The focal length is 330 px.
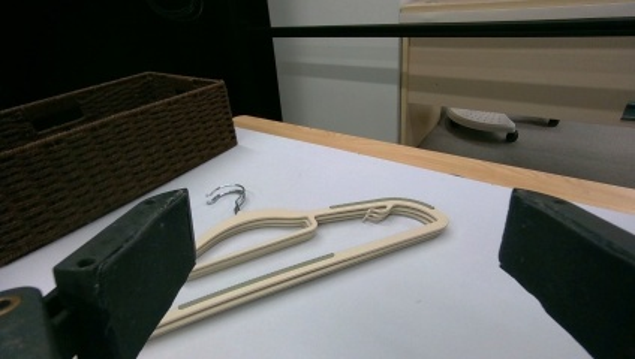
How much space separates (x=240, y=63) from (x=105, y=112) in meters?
0.840

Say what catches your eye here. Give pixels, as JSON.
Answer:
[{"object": "hangers", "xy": [288, 238]}]

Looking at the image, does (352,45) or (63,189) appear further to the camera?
(352,45)

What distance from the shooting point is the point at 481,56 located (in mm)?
1273

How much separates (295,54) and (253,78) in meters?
0.329

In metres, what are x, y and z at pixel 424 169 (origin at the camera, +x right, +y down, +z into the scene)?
(0.155, -0.013, 0.469)

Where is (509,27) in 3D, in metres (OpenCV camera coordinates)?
(0.542, -0.426, 0.906)

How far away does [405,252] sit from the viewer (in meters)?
0.335

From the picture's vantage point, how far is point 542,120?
1913 millimetres

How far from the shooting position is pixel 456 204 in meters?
0.392

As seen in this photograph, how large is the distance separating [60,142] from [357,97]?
1.391m

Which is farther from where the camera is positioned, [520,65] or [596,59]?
[520,65]

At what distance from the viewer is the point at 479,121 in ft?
5.736

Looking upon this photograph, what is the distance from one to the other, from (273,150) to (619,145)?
6.126 ft

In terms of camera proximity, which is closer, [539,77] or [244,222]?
[244,222]

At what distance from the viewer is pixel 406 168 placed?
0.477 m

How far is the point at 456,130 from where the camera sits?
1.918m

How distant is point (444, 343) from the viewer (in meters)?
0.248
